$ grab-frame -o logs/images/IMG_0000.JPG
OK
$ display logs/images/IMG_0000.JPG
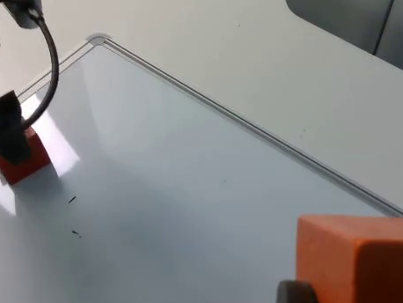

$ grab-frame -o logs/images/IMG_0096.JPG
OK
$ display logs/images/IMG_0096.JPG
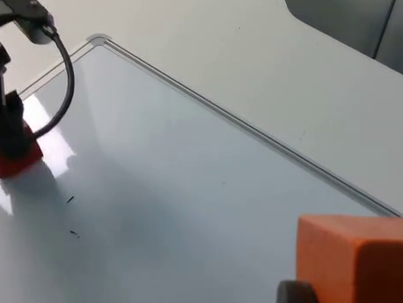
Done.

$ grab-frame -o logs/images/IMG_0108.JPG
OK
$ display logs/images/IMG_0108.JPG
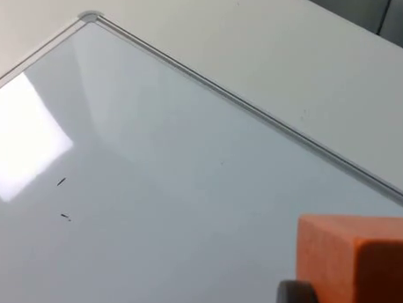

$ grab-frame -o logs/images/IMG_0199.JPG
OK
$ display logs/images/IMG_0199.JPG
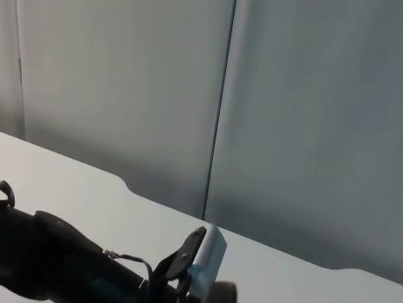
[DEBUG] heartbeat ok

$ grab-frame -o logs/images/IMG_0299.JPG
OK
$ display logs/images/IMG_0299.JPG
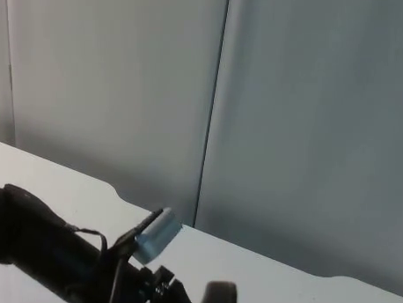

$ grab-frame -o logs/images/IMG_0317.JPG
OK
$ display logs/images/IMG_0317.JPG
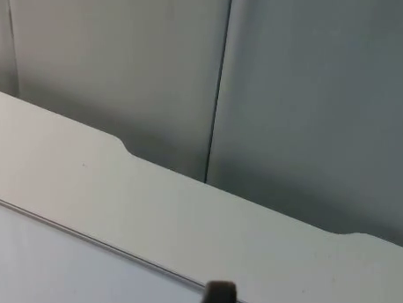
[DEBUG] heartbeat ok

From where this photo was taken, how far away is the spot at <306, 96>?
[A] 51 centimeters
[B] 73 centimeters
[B]

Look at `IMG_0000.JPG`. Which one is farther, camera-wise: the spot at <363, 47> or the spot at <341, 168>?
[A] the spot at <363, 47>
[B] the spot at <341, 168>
[A]

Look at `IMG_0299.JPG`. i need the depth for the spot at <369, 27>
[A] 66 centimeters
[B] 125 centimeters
[A]

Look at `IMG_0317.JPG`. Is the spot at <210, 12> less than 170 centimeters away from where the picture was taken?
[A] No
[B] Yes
[B]

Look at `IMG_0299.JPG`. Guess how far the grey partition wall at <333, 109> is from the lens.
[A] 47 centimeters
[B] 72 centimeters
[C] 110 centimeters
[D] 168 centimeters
[B]

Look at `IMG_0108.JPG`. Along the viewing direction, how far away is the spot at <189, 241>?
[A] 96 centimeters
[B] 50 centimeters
[B]

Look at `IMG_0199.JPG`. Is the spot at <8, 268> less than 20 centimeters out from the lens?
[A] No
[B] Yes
[A]

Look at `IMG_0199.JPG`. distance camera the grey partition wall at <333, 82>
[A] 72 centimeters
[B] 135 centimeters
[A]

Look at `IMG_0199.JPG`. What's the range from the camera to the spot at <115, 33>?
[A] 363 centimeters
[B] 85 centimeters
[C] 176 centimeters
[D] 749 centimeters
[B]

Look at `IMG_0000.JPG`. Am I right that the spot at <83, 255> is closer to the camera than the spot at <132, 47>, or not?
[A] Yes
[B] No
[A]

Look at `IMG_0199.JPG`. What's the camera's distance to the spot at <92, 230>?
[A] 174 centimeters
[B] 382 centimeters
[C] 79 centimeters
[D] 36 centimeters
[C]

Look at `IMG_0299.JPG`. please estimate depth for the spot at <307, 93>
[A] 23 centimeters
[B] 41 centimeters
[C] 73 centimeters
[C]

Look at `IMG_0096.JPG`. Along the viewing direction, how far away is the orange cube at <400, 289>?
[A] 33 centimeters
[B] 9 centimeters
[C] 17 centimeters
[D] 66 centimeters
[B]

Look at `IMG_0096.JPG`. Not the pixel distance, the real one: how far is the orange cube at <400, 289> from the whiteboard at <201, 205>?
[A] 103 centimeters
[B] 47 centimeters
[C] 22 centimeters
[B]

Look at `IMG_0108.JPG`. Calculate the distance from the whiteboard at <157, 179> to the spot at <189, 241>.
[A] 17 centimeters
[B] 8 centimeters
[B]

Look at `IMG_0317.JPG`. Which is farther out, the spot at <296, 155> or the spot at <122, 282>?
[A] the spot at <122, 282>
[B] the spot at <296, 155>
[B]

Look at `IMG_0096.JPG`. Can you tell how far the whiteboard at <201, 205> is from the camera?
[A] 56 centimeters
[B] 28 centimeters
[A]

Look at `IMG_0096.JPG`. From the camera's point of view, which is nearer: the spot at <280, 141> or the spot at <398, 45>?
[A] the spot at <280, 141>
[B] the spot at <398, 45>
[A]

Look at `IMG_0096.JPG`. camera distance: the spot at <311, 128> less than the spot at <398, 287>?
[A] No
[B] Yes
[A]

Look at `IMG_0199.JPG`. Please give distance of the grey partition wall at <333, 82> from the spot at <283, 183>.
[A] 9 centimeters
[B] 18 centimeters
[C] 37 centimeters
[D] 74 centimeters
[B]

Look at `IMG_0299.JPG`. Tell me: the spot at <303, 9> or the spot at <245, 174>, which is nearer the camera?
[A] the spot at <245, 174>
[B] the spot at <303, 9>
[B]

